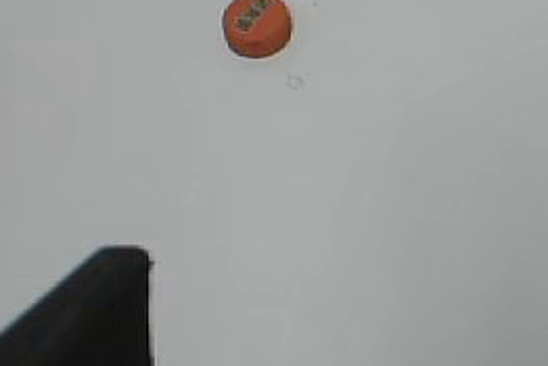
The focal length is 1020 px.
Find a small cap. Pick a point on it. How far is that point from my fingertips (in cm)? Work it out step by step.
Where the fingertips would meet: pixel (411, 317), depth: about 12.1 cm
Small cap: pixel (256, 24), depth: about 42.9 cm
Ahead = object depth - fingertip depth = 42.9 - 12.1 = 30.8 cm
Right of the fingertips: about -6.8 cm
Down from the fingertips: about -5.8 cm
Total distance = sqrt(ahead^2 + right^2 + down^2) = sqrt(30.8^2 + (-6.8)^2 + (-5.8)^2) = 32.1 cm
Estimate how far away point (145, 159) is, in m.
0.403
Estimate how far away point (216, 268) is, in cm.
37.5
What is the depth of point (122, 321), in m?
0.105
